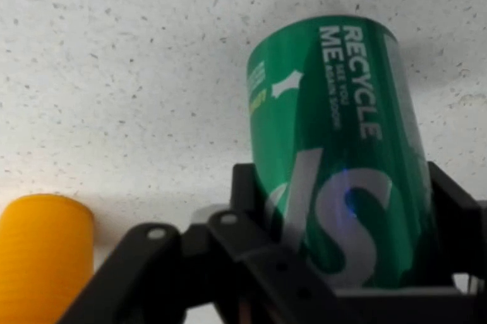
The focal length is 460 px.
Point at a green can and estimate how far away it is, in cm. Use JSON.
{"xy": [336, 145], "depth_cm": 13.3}
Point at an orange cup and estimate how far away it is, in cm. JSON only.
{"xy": [36, 265], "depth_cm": 25.2}
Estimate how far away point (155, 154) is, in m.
0.274
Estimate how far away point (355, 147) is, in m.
0.132
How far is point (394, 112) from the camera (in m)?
0.141
